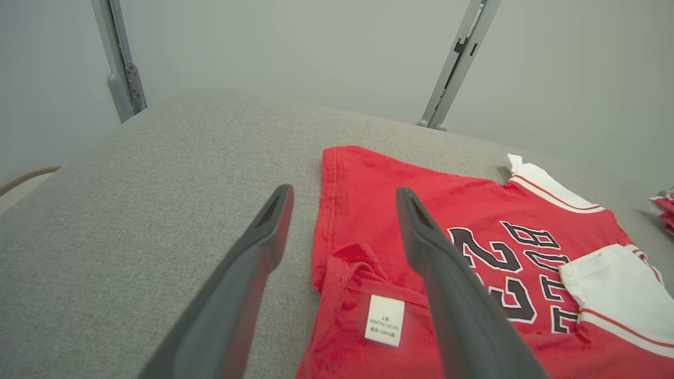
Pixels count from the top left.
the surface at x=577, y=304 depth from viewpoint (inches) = 9.6
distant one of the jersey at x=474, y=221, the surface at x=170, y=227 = jersey at x=474, y=221
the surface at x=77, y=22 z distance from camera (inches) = 21.8
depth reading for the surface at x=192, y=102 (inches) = 16.9
